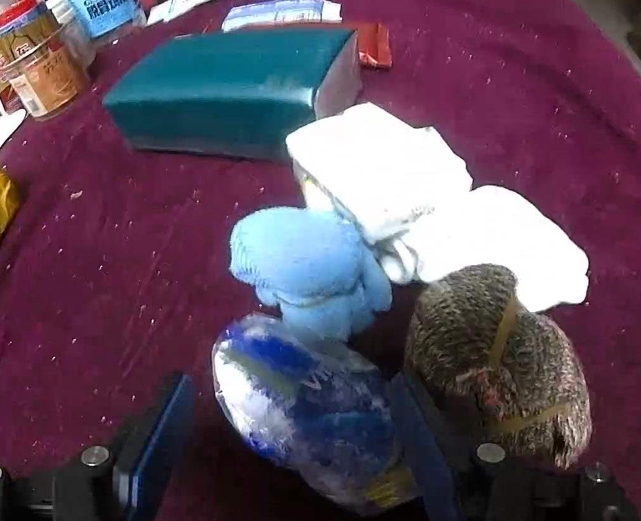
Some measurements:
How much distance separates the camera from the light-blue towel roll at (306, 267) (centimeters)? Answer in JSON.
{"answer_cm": 12.0}

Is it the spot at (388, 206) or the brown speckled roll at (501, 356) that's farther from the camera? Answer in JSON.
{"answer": "spot at (388, 206)"}

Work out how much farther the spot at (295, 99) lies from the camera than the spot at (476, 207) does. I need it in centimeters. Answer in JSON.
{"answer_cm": 4.4}

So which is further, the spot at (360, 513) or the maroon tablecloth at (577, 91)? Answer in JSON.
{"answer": "maroon tablecloth at (577, 91)"}

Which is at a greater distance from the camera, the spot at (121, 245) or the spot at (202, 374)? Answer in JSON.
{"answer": "spot at (121, 245)"}

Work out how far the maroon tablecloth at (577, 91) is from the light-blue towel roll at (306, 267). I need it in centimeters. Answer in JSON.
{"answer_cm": 27.9}

